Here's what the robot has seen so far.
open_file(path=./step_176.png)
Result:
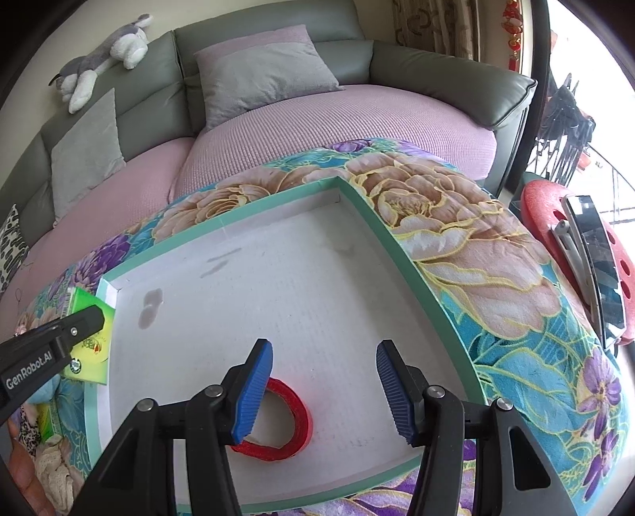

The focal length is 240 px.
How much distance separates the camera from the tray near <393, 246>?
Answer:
16.9 centimeters
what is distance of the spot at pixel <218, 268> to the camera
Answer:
21.1 centimeters
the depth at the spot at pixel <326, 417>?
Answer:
13.2 centimeters
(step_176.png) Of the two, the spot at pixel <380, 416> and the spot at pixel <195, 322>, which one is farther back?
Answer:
the spot at pixel <195, 322>
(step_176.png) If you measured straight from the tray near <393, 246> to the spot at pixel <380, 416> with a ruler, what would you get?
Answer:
11.5 centimeters
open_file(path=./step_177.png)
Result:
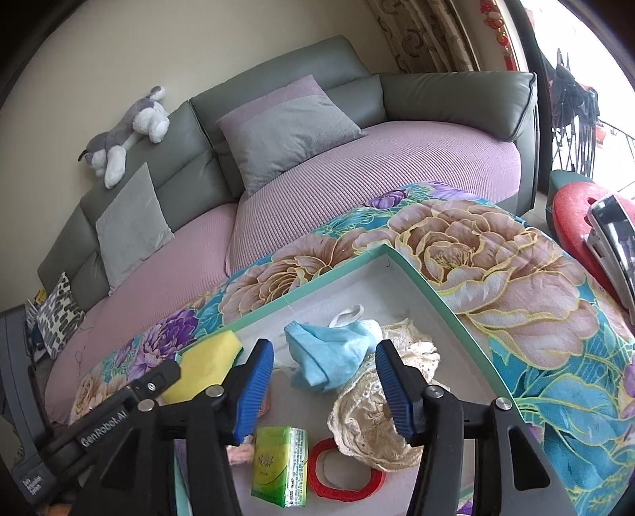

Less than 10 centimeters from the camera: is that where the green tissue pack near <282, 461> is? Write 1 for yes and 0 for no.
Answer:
0
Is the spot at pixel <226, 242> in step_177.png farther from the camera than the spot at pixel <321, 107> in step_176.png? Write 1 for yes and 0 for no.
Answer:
1
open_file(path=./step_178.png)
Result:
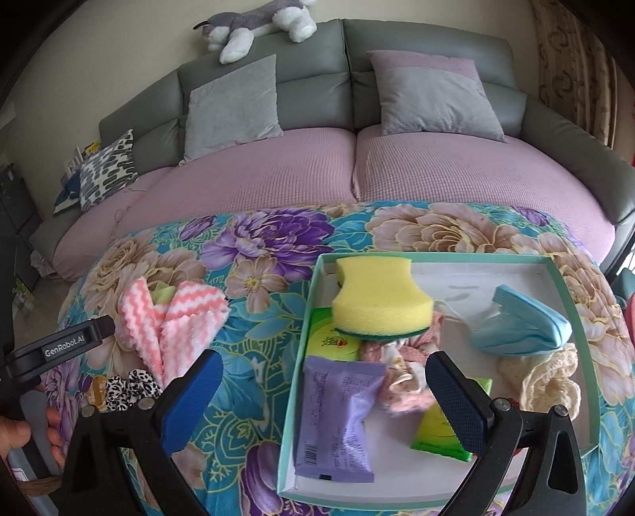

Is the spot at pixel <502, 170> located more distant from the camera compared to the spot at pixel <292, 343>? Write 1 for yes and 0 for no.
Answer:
1
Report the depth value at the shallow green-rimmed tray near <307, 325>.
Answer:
21.3 centimeters
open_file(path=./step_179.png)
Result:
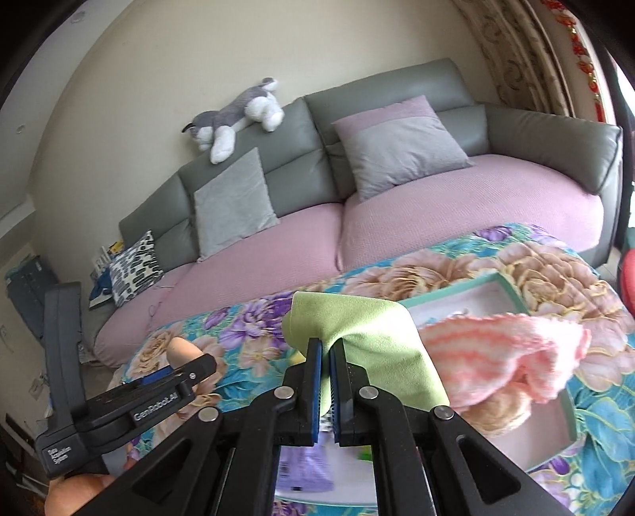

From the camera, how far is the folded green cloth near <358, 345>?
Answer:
12.2 centimeters
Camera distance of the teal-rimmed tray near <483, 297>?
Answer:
26.6 centimeters
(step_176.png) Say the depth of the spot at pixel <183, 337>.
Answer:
17.5 centimeters
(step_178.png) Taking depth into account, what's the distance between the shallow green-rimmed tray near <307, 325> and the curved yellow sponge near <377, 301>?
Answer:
7.0 centimeters
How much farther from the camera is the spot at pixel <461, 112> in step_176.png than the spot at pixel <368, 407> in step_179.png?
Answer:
38.7 centimeters
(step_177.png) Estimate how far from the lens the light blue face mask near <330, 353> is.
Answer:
13.4 centimeters
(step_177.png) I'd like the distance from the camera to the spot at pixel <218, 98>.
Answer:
74.1 centimeters
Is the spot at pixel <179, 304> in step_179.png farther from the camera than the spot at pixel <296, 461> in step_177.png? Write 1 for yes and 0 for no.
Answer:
1
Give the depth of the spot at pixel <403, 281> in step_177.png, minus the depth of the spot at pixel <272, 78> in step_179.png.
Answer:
-70.0 centimeters
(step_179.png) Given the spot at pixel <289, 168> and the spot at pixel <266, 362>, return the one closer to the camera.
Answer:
the spot at pixel <266, 362>
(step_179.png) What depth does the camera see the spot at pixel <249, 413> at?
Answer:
6.4 centimeters
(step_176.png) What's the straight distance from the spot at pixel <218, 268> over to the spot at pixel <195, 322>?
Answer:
5.5 centimeters
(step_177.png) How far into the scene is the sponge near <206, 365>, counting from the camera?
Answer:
19.9 centimeters
